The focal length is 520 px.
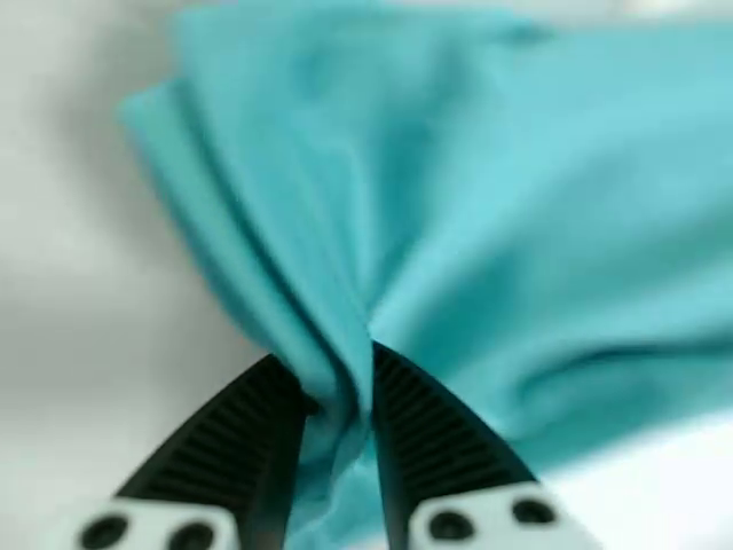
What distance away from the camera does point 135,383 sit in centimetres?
15.3

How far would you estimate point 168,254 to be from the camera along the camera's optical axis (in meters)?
0.13

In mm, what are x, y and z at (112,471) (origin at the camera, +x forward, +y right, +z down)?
(177, -86, 67)

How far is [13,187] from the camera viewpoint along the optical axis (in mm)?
114

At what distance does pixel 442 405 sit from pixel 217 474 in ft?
0.14

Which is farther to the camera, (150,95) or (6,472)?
(6,472)

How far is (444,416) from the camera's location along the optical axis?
9.8 cm

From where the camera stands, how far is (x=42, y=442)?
16.5 cm

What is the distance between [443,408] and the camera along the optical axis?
100 millimetres

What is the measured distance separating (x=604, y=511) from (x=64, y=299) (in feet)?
0.73

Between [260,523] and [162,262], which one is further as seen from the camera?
[162,262]

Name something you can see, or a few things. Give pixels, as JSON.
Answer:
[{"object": "teal shirt", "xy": [481, 207]}]

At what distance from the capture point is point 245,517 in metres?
0.08

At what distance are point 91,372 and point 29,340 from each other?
0.72 inches

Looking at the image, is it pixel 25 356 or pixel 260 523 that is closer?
pixel 260 523

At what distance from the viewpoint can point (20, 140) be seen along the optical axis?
0.11 metres

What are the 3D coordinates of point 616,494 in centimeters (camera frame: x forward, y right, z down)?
(21.6, 10.4, 9.1)

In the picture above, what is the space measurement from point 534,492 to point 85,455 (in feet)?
0.50
